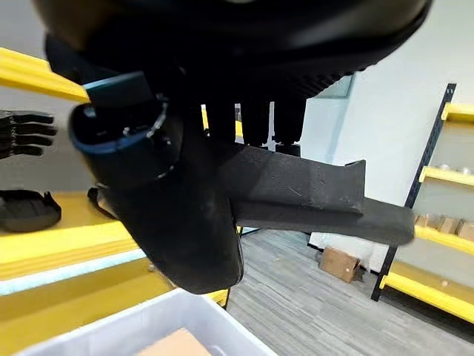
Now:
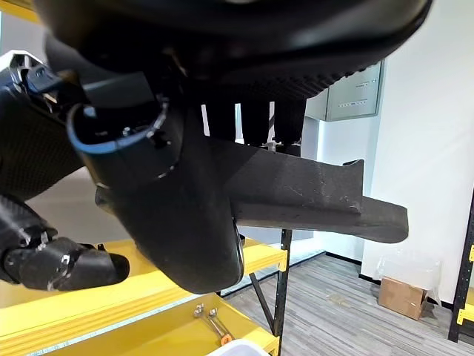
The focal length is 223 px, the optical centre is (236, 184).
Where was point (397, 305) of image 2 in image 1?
[333, 270]
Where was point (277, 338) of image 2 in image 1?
[225, 291]
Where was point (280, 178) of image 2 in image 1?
on the gripper
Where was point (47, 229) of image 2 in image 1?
out of view
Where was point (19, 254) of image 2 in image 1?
out of view
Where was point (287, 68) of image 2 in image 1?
on the gripper
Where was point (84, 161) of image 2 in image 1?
on the gripper
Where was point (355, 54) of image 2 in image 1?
on the gripper
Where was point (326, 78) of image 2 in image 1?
on the gripper
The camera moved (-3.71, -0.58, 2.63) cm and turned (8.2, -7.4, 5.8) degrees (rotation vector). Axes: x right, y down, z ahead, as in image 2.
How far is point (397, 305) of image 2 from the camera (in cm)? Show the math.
Match in image 1: (333, 270)
Lens distortion: small
Without the rotation = (333, 270) rotated by (-8.2, 7.4, -5.8) degrees = (389, 304)
Parallax in x = 389 - 397 = -8 px, too small to triangulate
Estimated depth ≈ 165.7 cm
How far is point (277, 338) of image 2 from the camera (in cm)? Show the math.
Match in image 1: (225, 291)
Lens distortion: small
Without the rotation = (225, 291) rotated by (-8.2, 7.4, -5.8) degrees = (268, 333)
Parallax in x = 268 - 277 = -9 px, too small to triangulate
Estimated depth ≈ 88.8 cm
